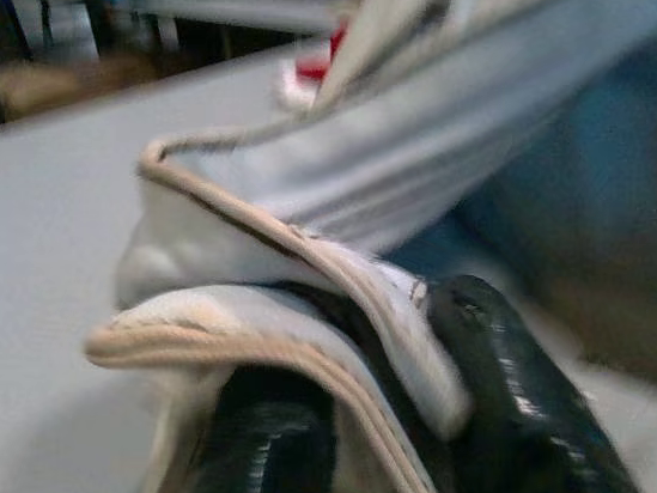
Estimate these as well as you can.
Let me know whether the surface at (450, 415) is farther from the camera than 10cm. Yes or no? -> no
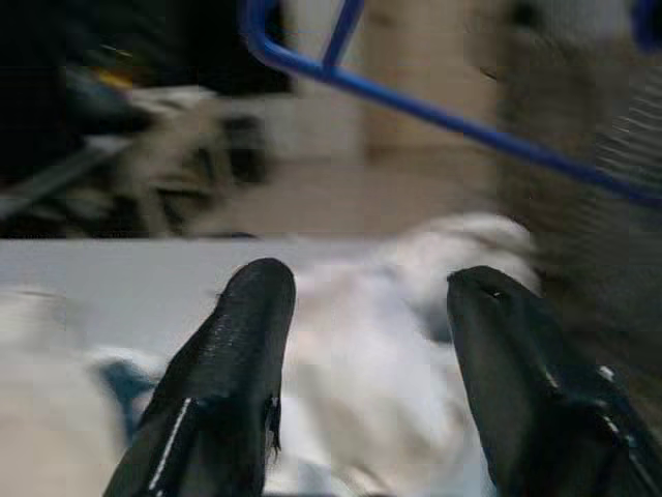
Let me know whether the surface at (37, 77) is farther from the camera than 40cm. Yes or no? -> yes
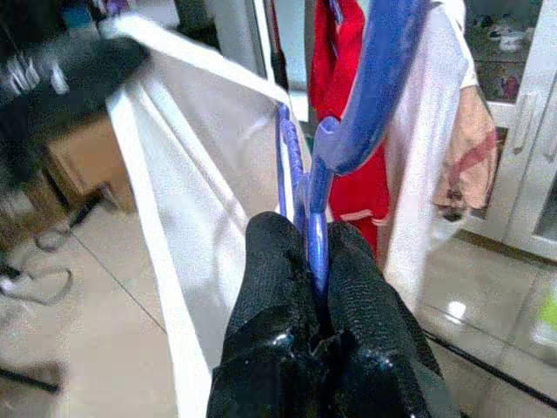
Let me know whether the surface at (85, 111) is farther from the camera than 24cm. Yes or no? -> no
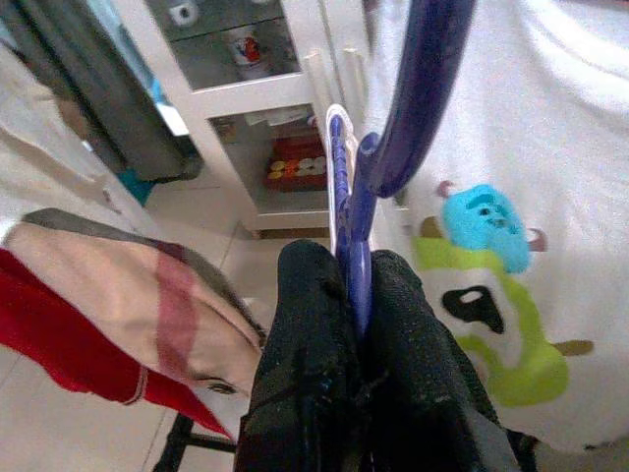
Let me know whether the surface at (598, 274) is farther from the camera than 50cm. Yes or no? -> no
